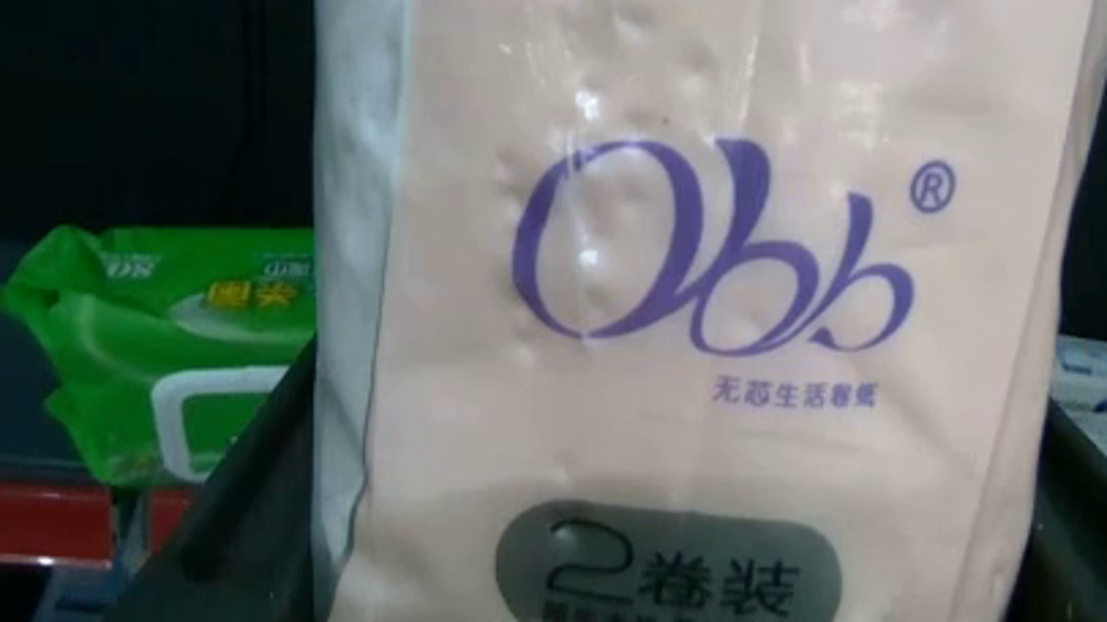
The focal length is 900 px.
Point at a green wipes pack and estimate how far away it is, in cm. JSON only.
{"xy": [167, 312], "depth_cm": 32.0}
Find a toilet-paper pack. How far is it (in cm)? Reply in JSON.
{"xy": [663, 364], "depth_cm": 7.2}
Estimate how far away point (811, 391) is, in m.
0.07
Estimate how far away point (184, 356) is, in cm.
32.0
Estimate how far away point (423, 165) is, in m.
0.07
